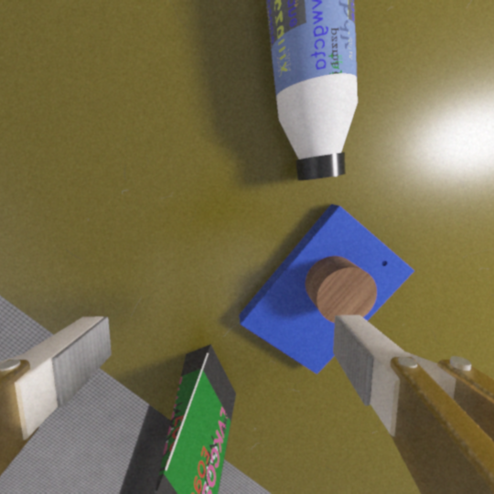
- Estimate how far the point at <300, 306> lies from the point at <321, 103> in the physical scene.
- 137mm
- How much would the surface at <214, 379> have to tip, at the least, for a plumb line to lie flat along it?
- 12°
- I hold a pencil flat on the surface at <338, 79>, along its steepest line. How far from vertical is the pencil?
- 77°
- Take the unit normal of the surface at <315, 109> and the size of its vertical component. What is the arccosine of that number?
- 29°
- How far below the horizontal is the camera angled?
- 74°
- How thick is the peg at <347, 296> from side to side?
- 41mm
